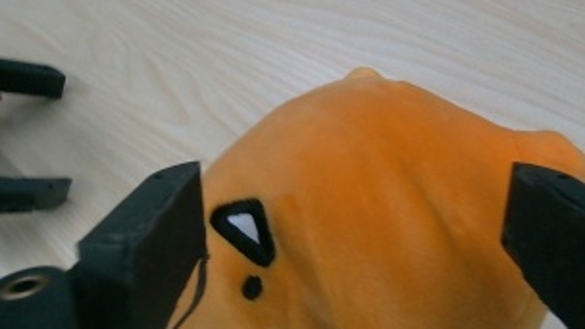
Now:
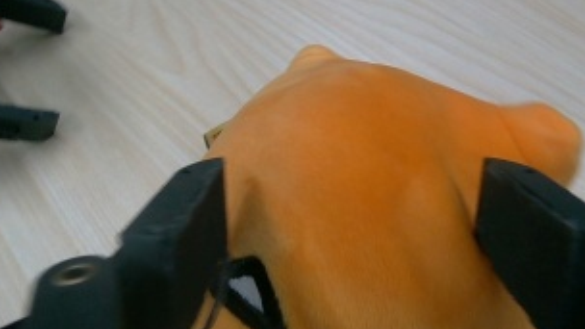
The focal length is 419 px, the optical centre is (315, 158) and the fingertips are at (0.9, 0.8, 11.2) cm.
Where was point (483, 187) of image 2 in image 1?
[512, 193]
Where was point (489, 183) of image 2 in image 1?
[519, 189]
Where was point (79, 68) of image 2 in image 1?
[83, 130]
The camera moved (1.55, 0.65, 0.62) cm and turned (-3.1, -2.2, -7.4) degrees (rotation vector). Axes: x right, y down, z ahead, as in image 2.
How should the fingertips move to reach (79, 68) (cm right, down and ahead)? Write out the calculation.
Same point in image 1: (83, 130)
Lens distortion: small
With the camera's turn undone = (83, 130) rotated by (3.1, 2.2, 7.4) degrees = (109, 80)
Shift in x = 109 - 79 = 30 px
Pixels from centre = 109 - 315 = -206 px
Depth = (focal length × move right - pixels from centre × move ahead) / shift = (419 × 1.55 - (-206) × 0.62) / 30 = (649.45 - (-127.72)) / 30 = 777.17 / 30 = 25.9 cm
Right of the camera ≈ -14.7 cm
Down from the camera ≈ -5.7 cm
Offset = (right, down, depth) - fingertips = (-14.7, -5.7, 25.9) - (0.9, 0.8, 11.2) = (-15.6, -6.5, 14.7) cm
Would closing now pinch that exact spot? no
